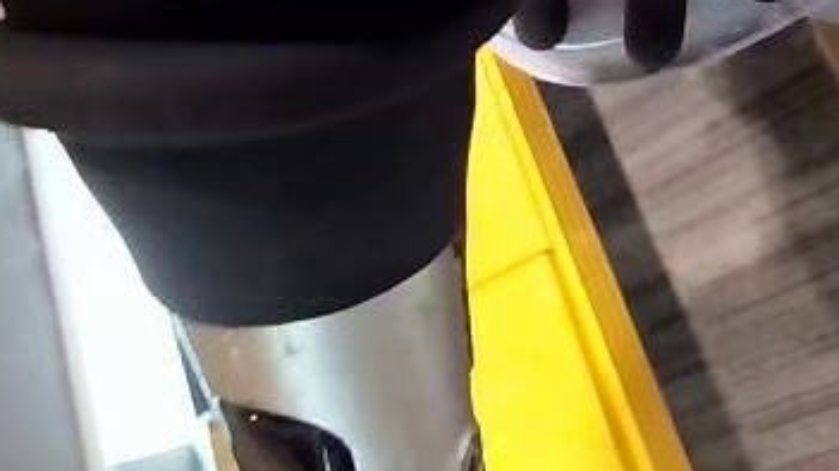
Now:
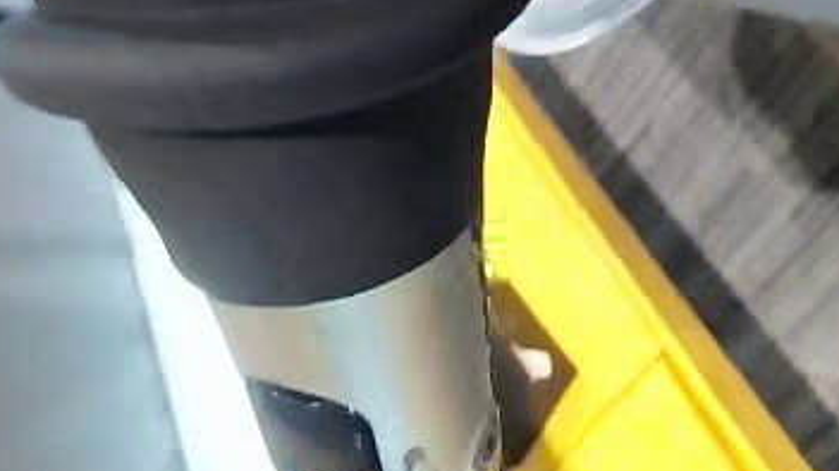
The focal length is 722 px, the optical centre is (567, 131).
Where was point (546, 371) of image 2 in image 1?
hidden
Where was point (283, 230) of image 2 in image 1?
on the gripper
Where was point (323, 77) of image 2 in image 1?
on the gripper
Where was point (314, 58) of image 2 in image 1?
on the gripper
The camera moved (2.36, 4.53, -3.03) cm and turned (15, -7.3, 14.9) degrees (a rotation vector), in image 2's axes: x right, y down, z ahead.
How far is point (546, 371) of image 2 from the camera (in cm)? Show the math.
In image 1: hidden, so can't triangulate
Depth by eye ≈ 52.3 cm
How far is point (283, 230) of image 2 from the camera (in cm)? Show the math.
In image 1: it moves with the camera, so can't triangulate
Depth by eye ≈ 6.0 cm
